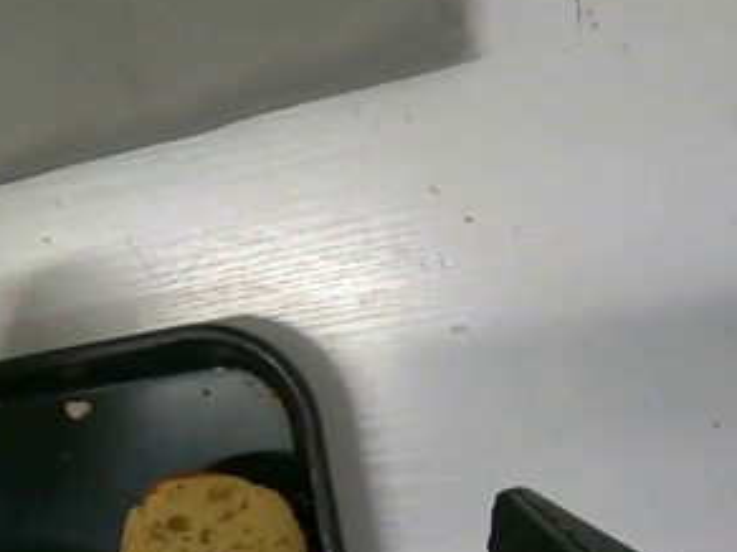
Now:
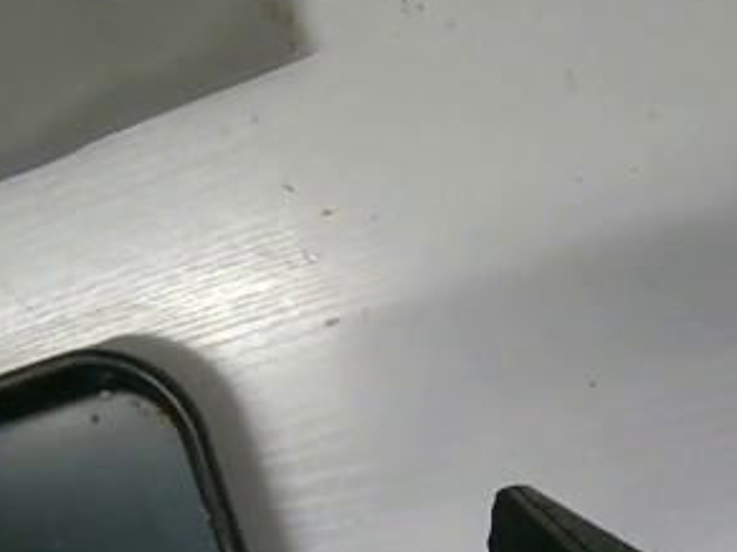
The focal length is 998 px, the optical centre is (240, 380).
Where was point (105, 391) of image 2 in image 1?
[219, 366]
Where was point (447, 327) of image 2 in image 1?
[575, 349]
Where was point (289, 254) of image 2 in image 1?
[425, 256]
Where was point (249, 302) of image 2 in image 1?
[377, 298]
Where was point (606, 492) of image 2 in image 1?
[714, 535]
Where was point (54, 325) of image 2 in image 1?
[178, 295]
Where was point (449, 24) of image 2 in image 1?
[622, 45]
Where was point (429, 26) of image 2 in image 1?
[601, 45]
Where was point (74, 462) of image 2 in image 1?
[180, 432]
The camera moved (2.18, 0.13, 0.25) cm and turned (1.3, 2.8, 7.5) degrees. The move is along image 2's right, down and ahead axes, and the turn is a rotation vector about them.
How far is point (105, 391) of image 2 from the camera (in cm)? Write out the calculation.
Same point in image 1: (219, 366)
Lens distortion: small
With the camera's turn undone = (219, 366) rotated by (-1.3, -2.8, -7.5) degrees = (170, 395)
Shift in x = 170 - 105 = 65 px
Pixels from centre = 170 - 240 = -70 px
Depth = (focal length * move right - pixels from centre * move ahead) / shift = (998 * 2.18 - (-70) * 0.25) / 65 = (2175.64 - (-17.5)) / 65 = 2193.14 / 65 = 33.7 cm
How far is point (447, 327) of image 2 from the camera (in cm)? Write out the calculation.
Same point in image 1: (575, 349)
Lens distortion: small
With the camera's turn undone = (575, 349) rotated by (-1.3, -2.8, -7.5) degrees = (516, 332)
Shift in x = 516 - 447 = 69 px
Pixels from centre = 516 - 240 = 276 px
Depth = (focal length * move right - pixels from centre * move ahead) / shift = (998 * 2.18 - 276 * 0.25) / 69 = (2175.64 - 69) / 69 = 2106.64 / 69 = 30.5 cm
